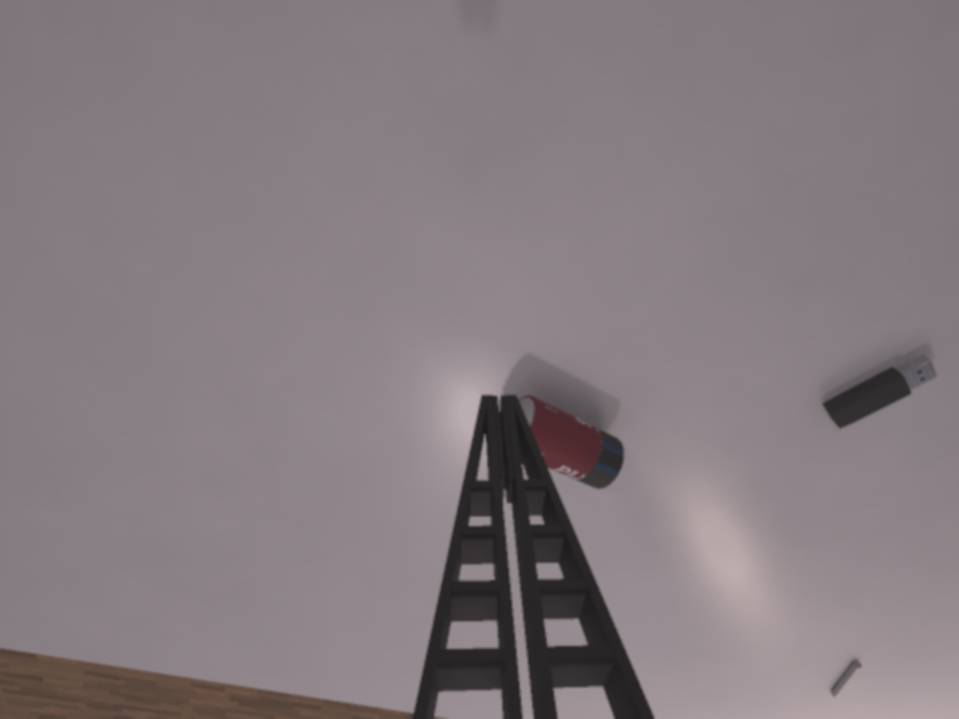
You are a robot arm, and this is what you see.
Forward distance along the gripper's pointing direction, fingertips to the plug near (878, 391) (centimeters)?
7.1 centimeters.

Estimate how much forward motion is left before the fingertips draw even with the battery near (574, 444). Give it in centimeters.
5.6 centimeters.

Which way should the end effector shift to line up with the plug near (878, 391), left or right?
Right.

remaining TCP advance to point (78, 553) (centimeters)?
7.5 centimeters.

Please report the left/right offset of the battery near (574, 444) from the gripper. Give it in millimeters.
Right by 38 millimeters.

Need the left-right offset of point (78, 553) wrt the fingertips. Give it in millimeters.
Left by 228 millimeters.

